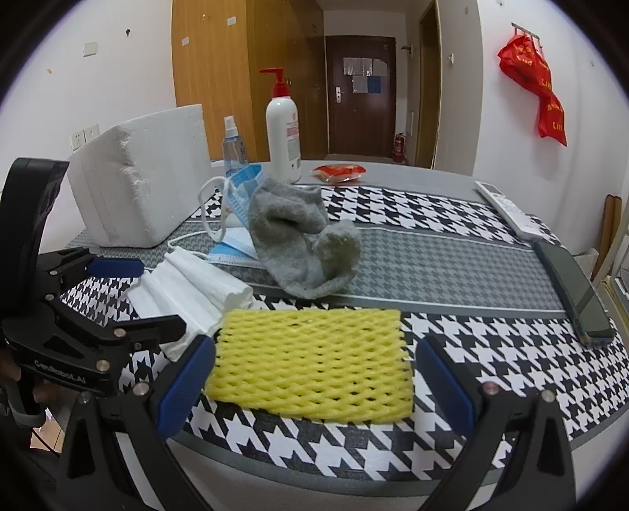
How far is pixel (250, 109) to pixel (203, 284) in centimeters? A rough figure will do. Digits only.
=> 140
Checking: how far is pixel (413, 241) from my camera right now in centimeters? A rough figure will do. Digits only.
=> 23
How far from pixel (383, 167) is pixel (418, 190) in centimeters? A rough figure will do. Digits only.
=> 13
